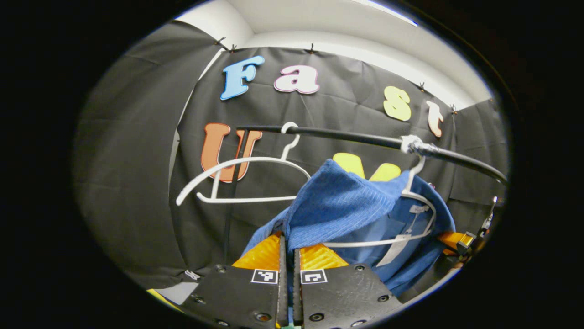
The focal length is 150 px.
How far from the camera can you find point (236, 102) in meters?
0.59

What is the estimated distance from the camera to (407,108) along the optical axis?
0.55 metres

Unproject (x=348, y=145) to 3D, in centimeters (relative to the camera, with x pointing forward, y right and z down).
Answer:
(58.5, 24.7, -10.4)

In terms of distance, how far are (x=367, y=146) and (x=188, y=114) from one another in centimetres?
90.7

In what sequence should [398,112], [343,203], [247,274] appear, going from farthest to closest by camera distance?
[398,112]
[343,203]
[247,274]

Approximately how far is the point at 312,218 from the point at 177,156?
2.574 ft

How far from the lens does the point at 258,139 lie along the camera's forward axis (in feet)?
1.96

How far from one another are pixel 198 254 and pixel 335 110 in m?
1.18

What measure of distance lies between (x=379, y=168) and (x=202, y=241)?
102.2 centimetres

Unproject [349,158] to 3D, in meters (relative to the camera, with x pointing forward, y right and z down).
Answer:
(0.571, 0.243, -0.040)

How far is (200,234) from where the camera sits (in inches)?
24.51

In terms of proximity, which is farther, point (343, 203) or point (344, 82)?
point (344, 82)

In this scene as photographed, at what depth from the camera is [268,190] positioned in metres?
0.59

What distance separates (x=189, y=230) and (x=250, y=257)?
83.6 centimetres

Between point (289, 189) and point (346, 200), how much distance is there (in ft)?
1.58

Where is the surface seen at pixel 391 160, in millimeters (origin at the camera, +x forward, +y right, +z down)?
(569, 470, -38)

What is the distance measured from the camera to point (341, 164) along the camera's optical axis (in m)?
0.57

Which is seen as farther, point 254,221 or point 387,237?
point 254,221

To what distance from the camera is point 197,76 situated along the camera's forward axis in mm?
552

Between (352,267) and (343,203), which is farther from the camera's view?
(343,203)

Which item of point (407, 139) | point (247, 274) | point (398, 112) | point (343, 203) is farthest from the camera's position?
point (398, 112)

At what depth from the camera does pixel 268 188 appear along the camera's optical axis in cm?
59.3

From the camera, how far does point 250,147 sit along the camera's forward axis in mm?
593
